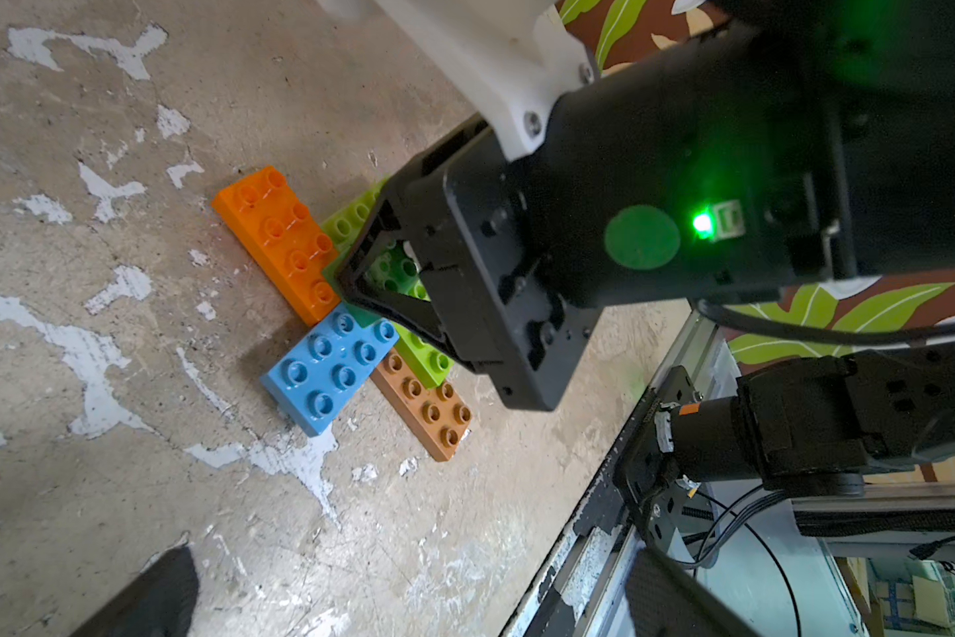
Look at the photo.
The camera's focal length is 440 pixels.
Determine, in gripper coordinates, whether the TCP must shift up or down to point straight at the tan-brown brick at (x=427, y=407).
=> down
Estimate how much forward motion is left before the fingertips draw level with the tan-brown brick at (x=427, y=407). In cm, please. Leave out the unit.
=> 12.5
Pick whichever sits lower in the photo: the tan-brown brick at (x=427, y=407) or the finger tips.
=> The finger tips
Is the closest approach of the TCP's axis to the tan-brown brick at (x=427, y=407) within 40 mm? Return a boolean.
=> False
